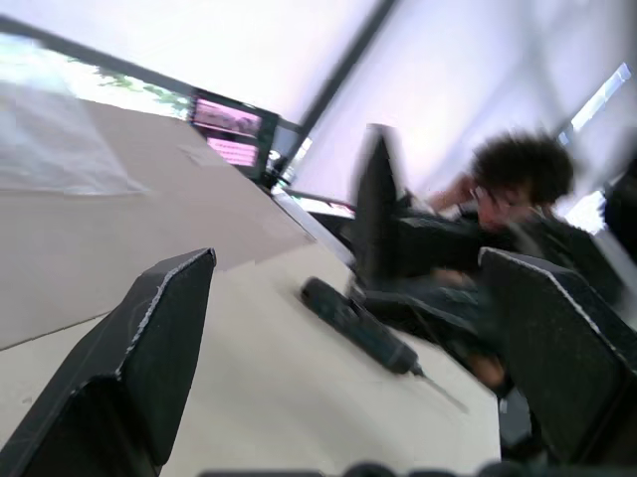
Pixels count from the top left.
pixel (537, 371) distance to camera (mm): 80
pixel (103, 443) depth from viewpoint (mm): 59
Euclidean distance pixel (103, 443) to pixel (591, 446) (mm): 79
depth to pixel (202, 134) (mm): 958
camera range to pixel (267, 221) (mm): 655
pixel (591, 325) depth (mm): 65
